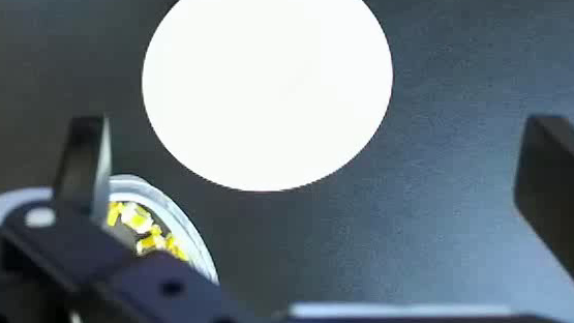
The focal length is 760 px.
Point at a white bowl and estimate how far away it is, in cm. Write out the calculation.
Position in the image: (268, 77)
Endpoints: (142, 77), (392, 77)
Size in pixels = 392 − 142 = 250 px
Real size ≈ 17.7 cm
Distance from the camera = focal length × real size / size in pixels = 760 × 17.7 / 250 = 53.8 cm
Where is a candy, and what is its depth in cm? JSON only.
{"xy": [138, 217], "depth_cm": 61.5}
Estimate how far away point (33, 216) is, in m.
0.12
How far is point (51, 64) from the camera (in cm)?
56.5
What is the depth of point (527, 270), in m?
0.64
